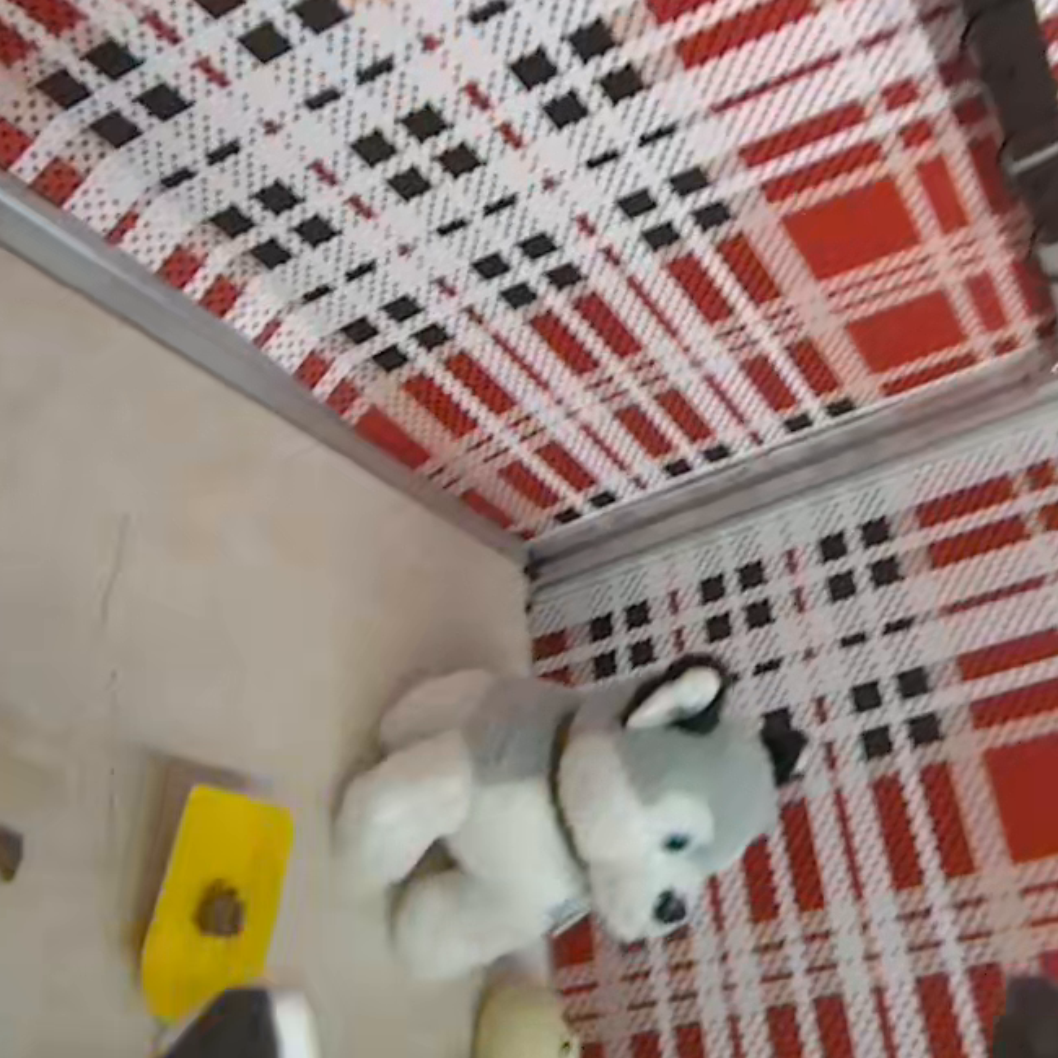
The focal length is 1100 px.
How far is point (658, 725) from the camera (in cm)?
54.1
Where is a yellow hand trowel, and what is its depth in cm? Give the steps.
Location: (230, 847)
Edges: (159, 895), (274, 929)
Apparent size = √((274 − 159)² + (929 − 895)²) = 120 px
Physical size ≈ 5.5 cm
Depth = focal length × physical size ÷ apparent size = 1100 × 5.5 ÷ 120 = 50.4 cm
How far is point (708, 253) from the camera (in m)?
0.67
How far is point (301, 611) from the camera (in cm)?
62.4
